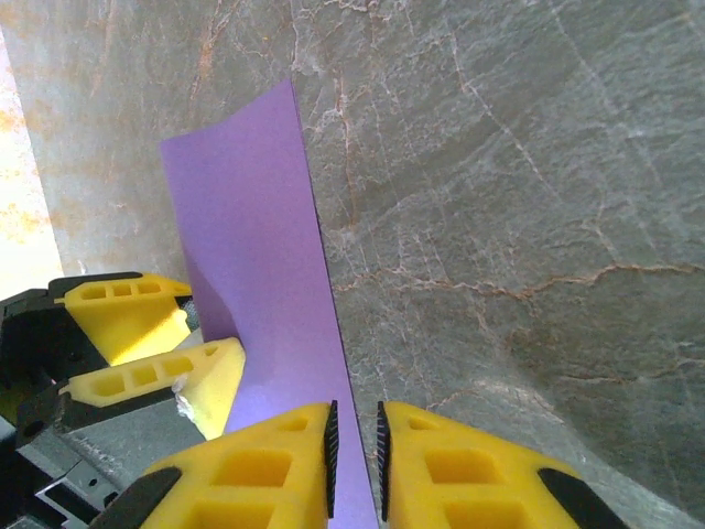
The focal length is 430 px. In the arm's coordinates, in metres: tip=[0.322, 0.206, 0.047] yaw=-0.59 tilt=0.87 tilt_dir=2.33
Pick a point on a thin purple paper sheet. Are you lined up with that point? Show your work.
Thin purple paper sheet: at (238, 179)
Going straight down, the gripper lands at: (445, 374)
Gap right in the image ≈ -0.102 m
Gap up in the image ≈ 0.044 m
Image right, in the arm's axes = (cos(yaw), sin(yaw)) = (cos(-0.59), sin(-0.59)) = (0.831, -0.556)
Image up, in the arm's axes = (-sin(yaw), cos(yaw)) = (0.556, 0.831)
Move = gap right * image right + gap up * image up = -0.102 * (0.831, -0.556) + 0.044 * (0.556, 0.831) = (-0.060, 0.093) m
New position = tip + move = (0.322, 0.206) + (-0.060, 0.093) = (0.262, 0.299) m
Length of the move = sqrt((-0.060)^2 + 0.093^2) = 0.111 m
Lined up (within 0.02 m)? 0.111 >= 0.02, so no
